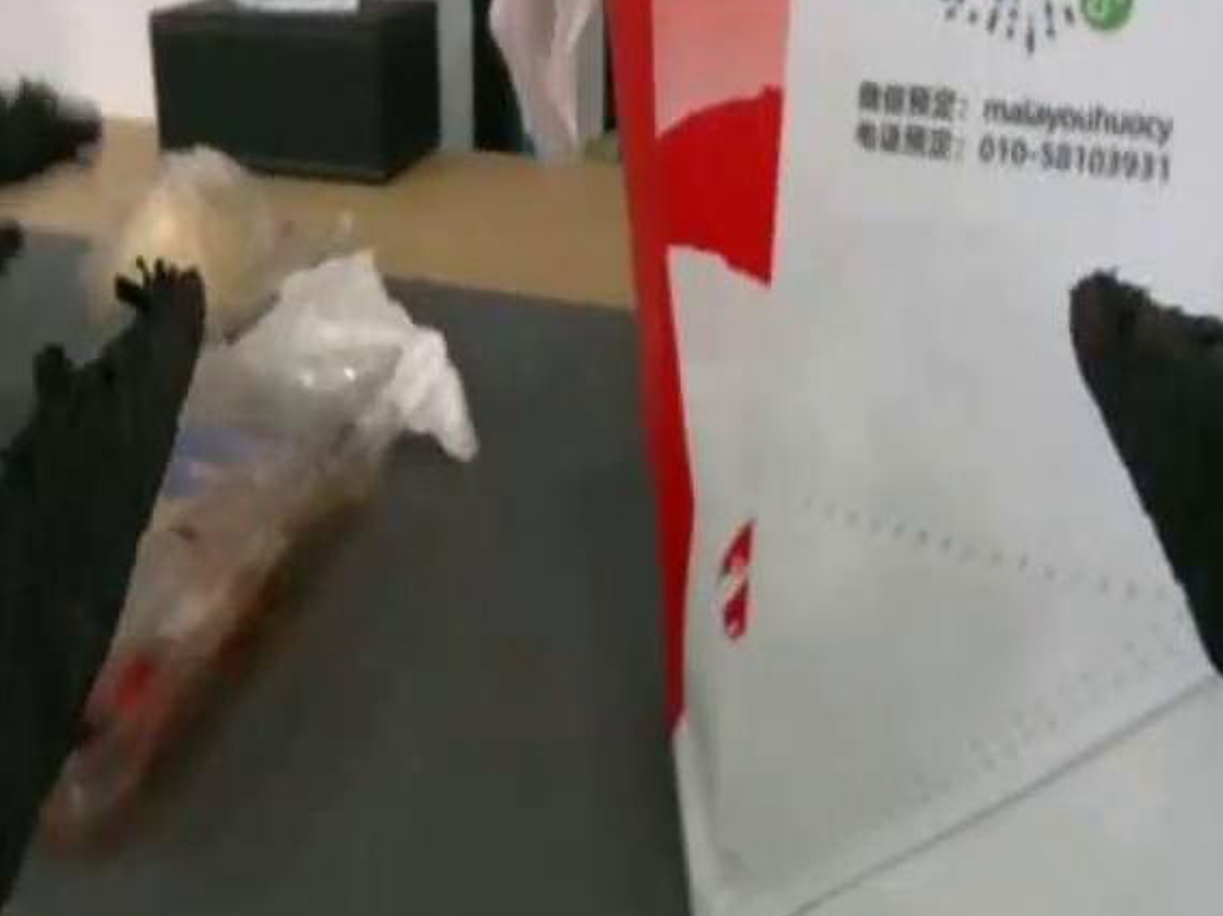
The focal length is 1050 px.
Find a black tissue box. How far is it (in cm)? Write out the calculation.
Position in the image: (310, 93)
Opposite edges: (156, 90), (437, 90)
Size in the image = 437 - 156 = 281 px
Physical size ≈ 22.7 cm
Depth = focal length · physical size / size in the image = 1050 · 22.7 / 281 = 84.8 cm
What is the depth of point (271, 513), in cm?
38.4
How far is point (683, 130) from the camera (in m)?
0.247
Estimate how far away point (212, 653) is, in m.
0.343
